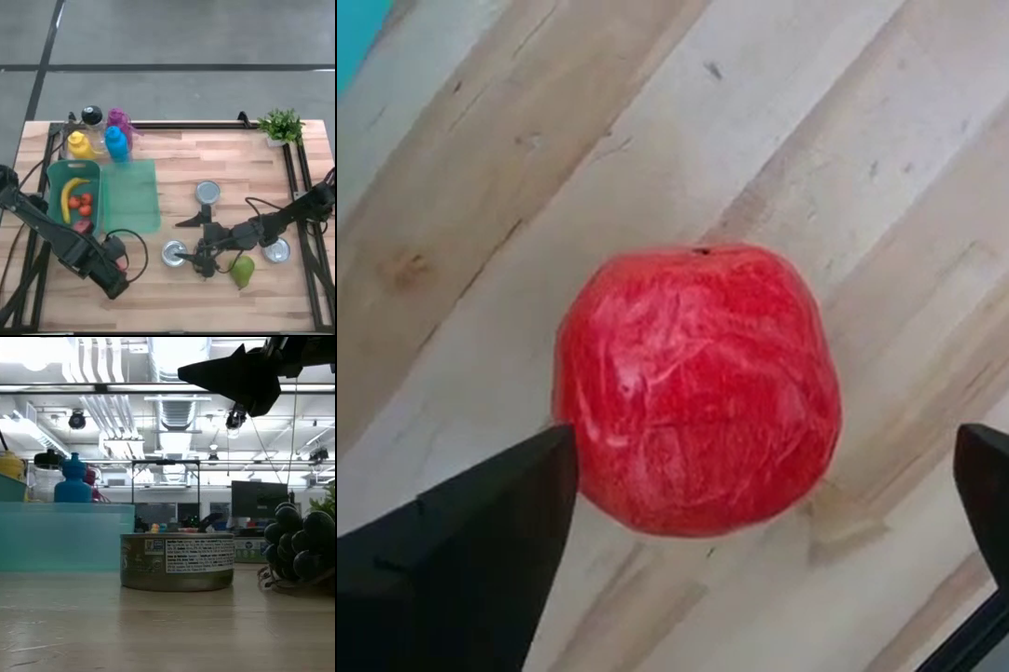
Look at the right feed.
required lateral move for the red apple @ 696,390	Left
gripper approach offset of the red apple @ 696,390	24 millimetres
